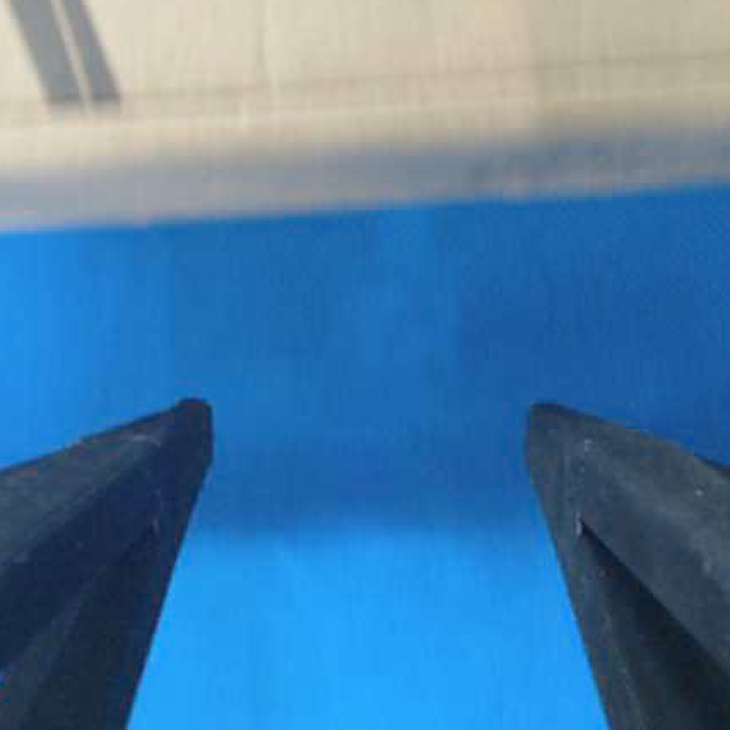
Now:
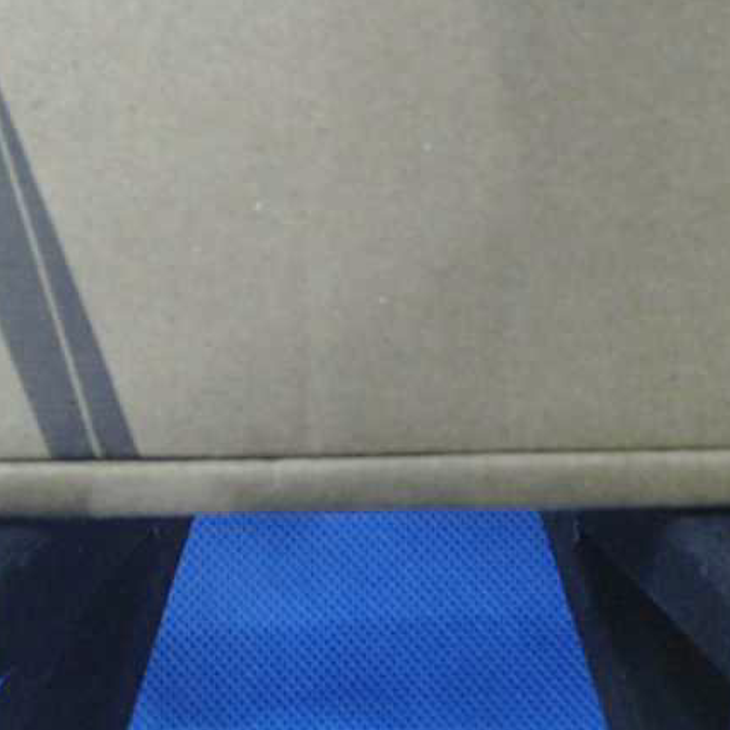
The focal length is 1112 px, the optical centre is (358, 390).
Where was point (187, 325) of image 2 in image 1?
out of view
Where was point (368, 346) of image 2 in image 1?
out of view
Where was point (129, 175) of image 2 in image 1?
out of view
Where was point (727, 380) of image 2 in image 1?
out of view
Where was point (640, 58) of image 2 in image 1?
out of view
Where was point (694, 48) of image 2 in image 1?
out of view
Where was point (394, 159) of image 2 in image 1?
out of view
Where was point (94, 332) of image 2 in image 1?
out of view
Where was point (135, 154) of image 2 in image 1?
out of view
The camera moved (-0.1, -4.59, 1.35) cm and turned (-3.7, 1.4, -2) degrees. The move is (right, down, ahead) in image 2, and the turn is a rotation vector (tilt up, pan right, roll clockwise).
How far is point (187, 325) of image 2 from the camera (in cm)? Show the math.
Same point in image 1: out of view, so can't triangulate
Estimated depth ≈ 9.2 cm
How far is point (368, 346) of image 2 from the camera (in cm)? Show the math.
Same point in image 1: out of view, so can't triangulate
Estimated depth ≈ 9.3 cm
